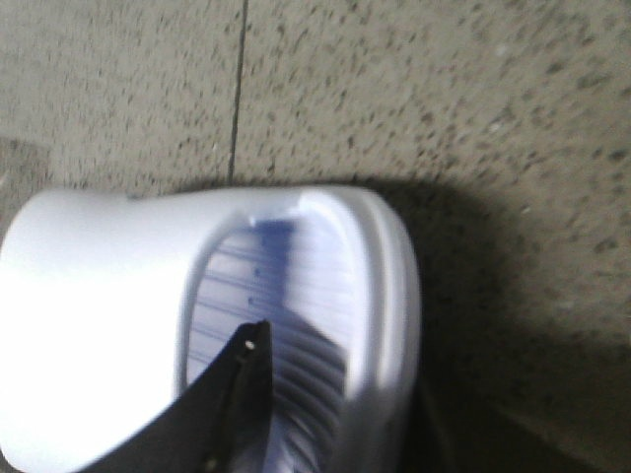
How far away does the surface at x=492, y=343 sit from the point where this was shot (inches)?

4.6 in

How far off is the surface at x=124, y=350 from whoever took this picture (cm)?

12.9 cm

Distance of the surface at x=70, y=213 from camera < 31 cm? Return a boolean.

true

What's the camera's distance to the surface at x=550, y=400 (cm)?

10.7 cm

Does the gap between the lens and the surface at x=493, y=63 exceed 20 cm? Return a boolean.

false

